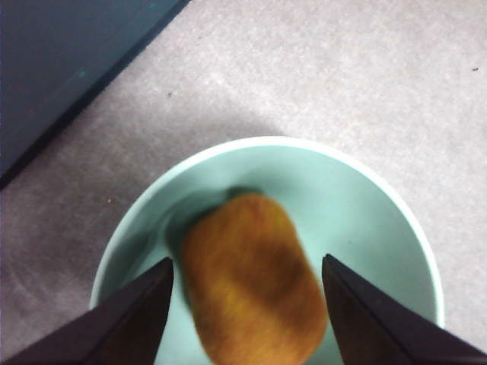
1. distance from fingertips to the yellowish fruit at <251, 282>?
0.3 inches
